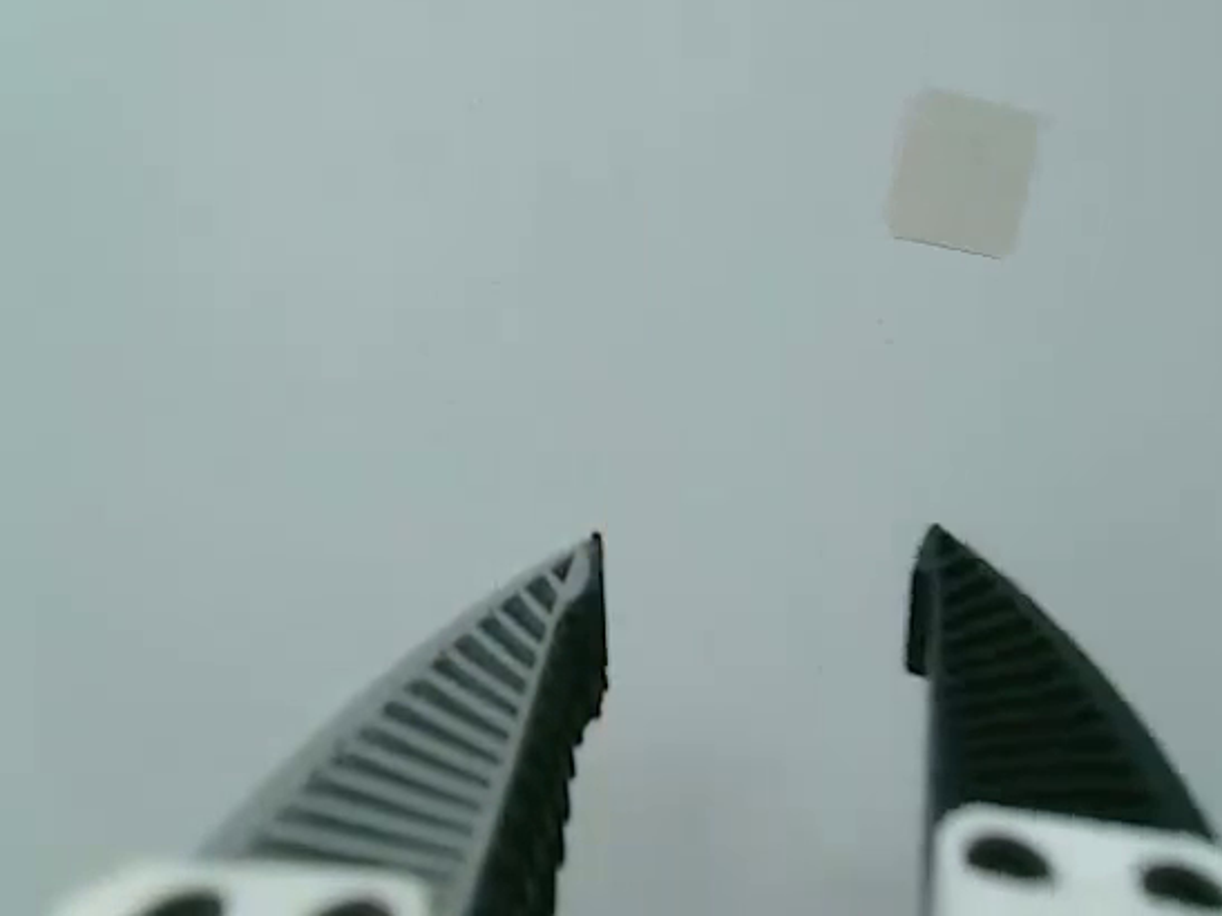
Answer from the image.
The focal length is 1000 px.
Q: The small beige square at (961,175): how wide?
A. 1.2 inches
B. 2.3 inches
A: B
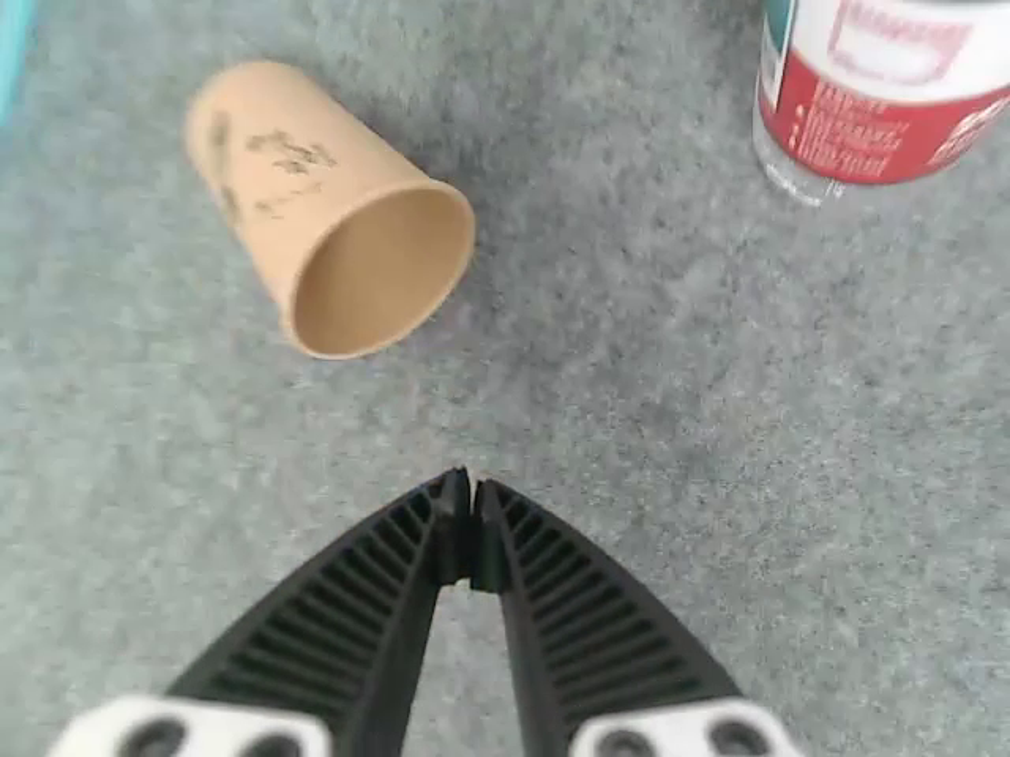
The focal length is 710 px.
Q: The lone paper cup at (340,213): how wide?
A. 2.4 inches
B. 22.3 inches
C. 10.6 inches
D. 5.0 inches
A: A
